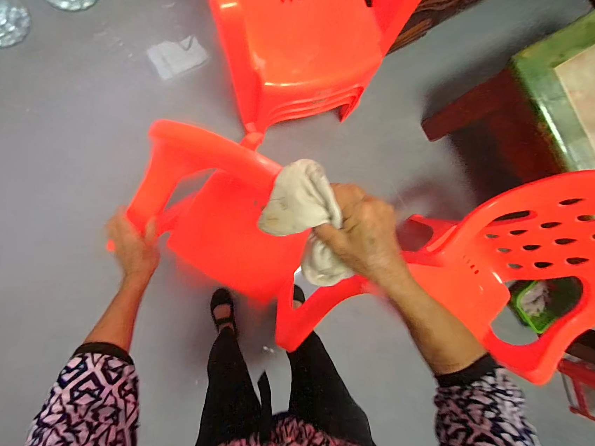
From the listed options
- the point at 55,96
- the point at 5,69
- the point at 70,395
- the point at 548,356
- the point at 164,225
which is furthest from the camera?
the point at 55,96

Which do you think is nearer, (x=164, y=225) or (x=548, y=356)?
(x=164, y=225)

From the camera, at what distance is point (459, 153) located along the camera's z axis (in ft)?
3.701

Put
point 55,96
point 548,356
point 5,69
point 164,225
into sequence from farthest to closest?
1. point 55,96
2. point 5,69
3. point 548,356
4. point 164,225

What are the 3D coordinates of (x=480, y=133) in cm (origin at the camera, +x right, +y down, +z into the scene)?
(70.9, -34.6, 100.8)

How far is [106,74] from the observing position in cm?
123.3

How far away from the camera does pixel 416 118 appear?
121.8cm

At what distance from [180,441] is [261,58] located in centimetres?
123.0

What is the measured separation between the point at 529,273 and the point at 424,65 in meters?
0.928

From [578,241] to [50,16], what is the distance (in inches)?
79.11

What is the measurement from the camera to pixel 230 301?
1.076 m

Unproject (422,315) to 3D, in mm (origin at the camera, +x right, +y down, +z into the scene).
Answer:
(127, 94, 266)

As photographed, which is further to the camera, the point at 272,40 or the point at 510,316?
the point at 510,316

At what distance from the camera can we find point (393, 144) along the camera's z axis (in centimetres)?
130.9

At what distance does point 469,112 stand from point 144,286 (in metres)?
1.241

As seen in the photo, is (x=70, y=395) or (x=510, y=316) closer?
(x=70, y=395)

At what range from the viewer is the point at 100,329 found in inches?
13.84

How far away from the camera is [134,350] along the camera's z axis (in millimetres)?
797

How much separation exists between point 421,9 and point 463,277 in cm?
102.1

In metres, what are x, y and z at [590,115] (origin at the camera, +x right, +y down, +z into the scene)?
(0.986, -0.362, 0.877)

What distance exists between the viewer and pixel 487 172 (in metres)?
1.007

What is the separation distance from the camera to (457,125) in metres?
1.099

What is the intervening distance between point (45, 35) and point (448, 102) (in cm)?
172.7
